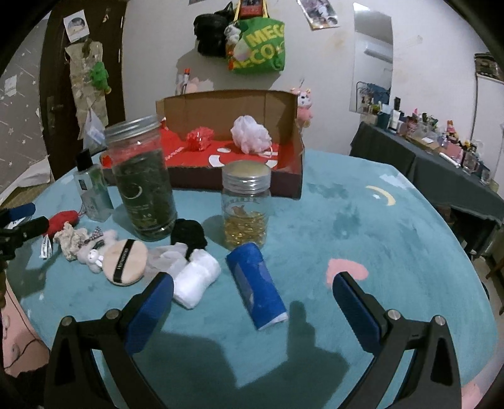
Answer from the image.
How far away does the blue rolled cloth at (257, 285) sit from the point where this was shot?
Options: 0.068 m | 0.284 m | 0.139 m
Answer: 0.139 m
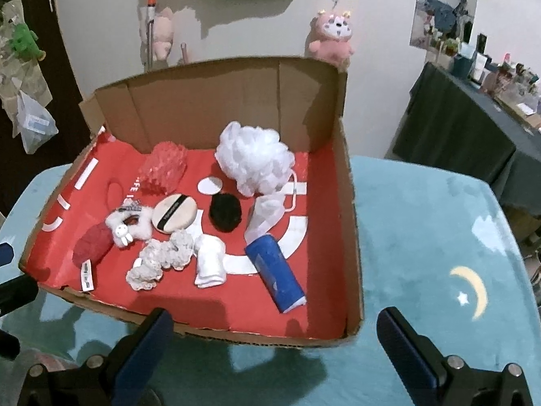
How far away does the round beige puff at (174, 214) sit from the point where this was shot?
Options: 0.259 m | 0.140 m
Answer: 0.259 m
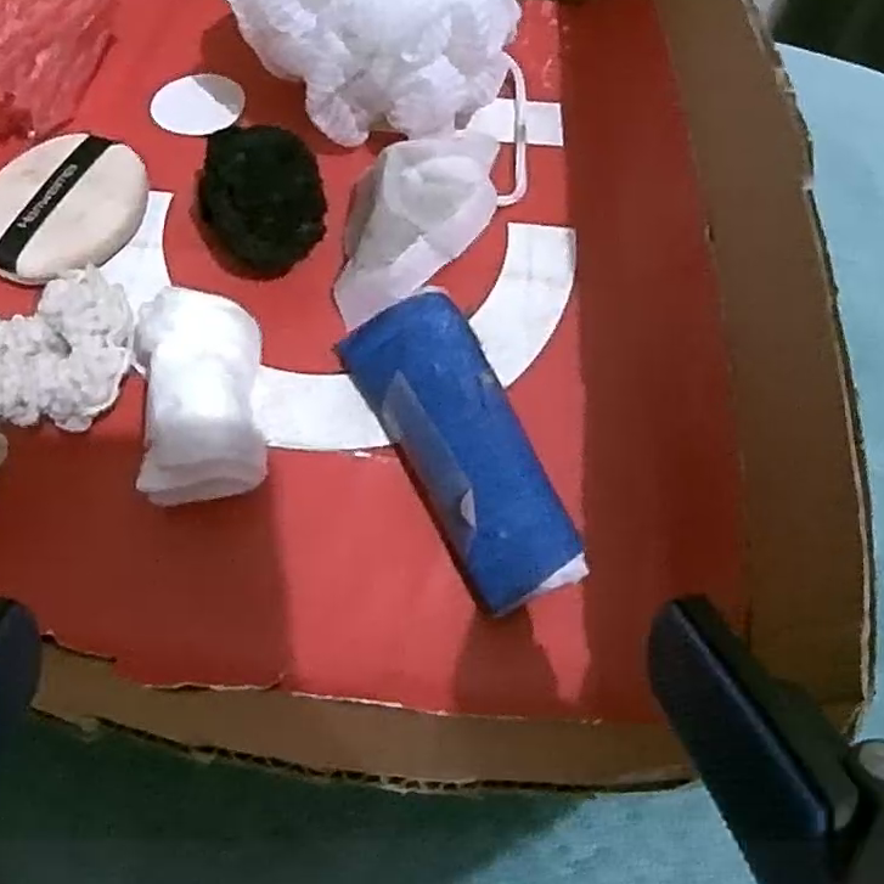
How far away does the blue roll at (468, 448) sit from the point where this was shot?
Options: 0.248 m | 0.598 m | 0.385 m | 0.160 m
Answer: 0.160 m
